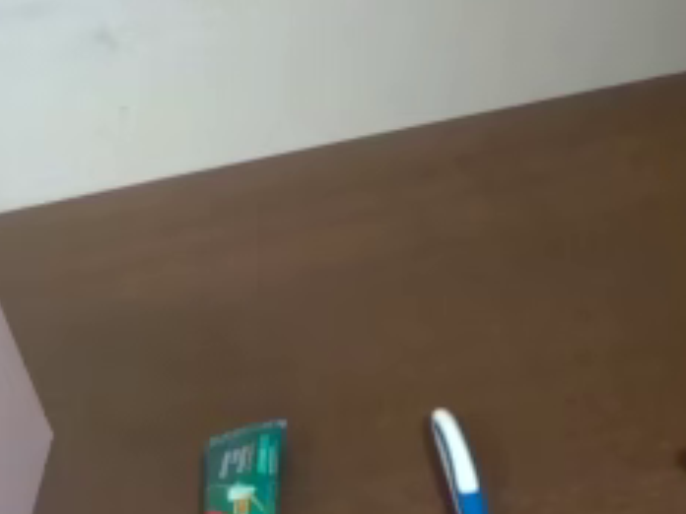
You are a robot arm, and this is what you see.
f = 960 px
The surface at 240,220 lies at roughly 0.555 m from the camera.
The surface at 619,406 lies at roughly 0.366 m from the camera.
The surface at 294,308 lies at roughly 0.461 m from the camera.
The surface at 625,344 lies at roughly 0.398 m from the camera.
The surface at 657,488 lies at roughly 0.326 m from the camera.
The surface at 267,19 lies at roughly 0.587 m from the camera.
